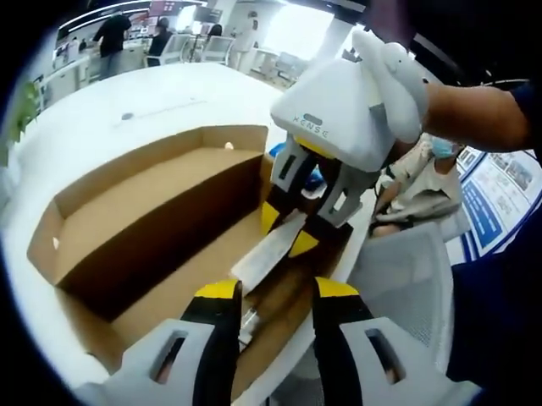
**Tell me the depth offset from the spot at <193, 256> to the spot at <215, 83>.
(A) 25.0 inches
(B) 15.2 inches**
(B)

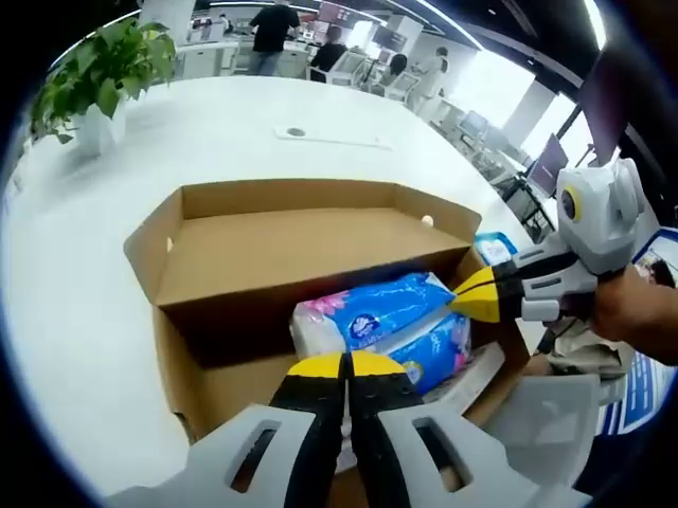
**Tell me the depth offset from the spot at <387, 388> to the spot at <518, 349>.
(A) 8.6 inches
(B) 3.9 inches**
(B)

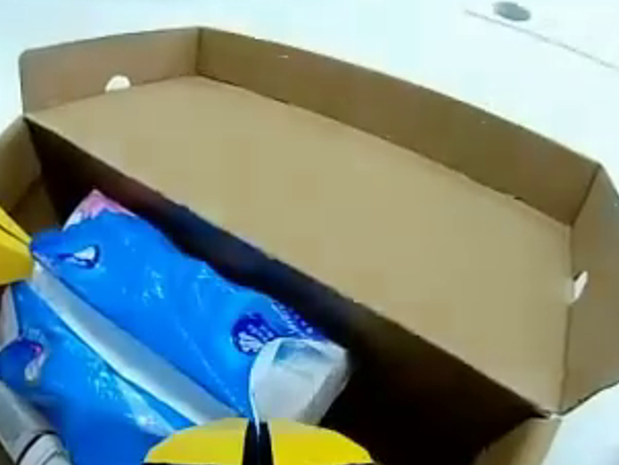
**Tell me the depth offset from the spot at <202, 354> to the spot at <441, 254>.
(A) 0.6 inches
(B) 1.2 inches**
(B)

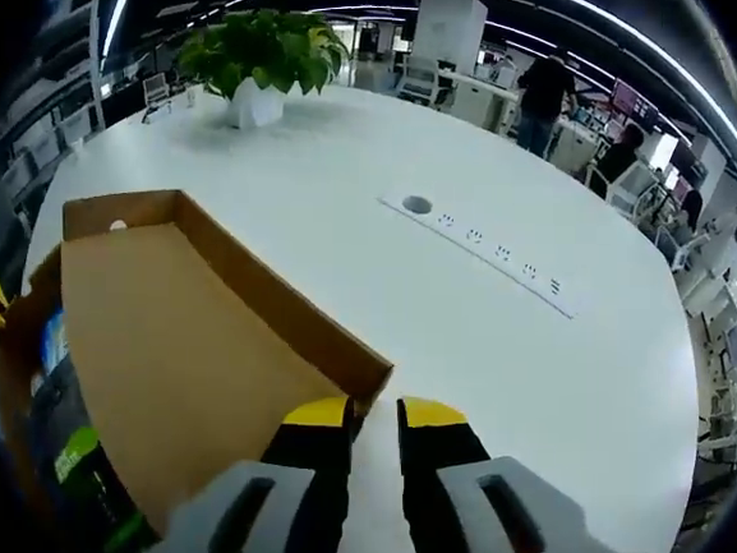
**Tell me the depth offset from the spot at <483, 190> to the spot at <478, 72>.
(A) 83.5 inches
(B) 53.7 inches
(C) 201.6 inches
(D) 129.7 inches**
(D)

